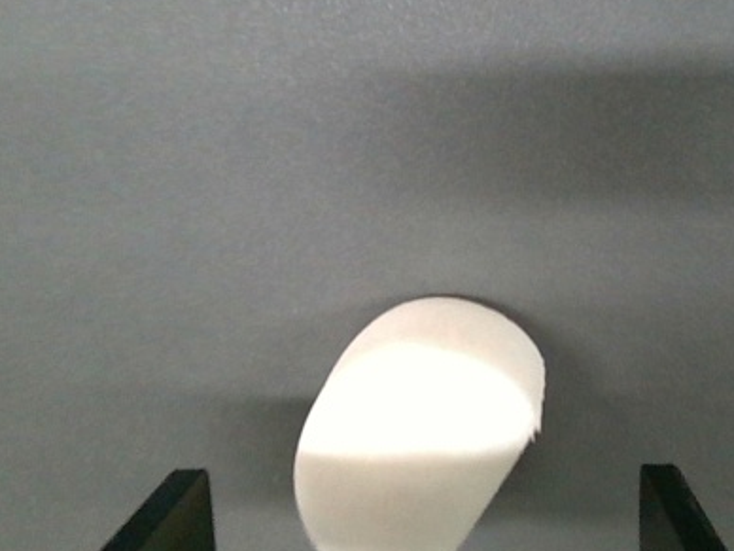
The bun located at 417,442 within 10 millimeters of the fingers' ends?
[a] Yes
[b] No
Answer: b
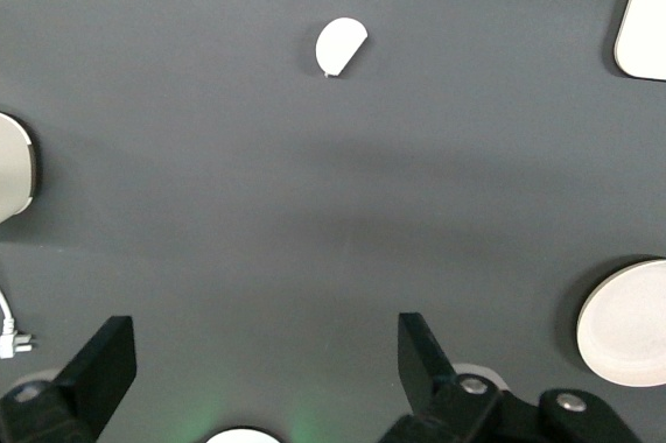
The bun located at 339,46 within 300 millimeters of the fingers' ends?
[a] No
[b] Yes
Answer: a
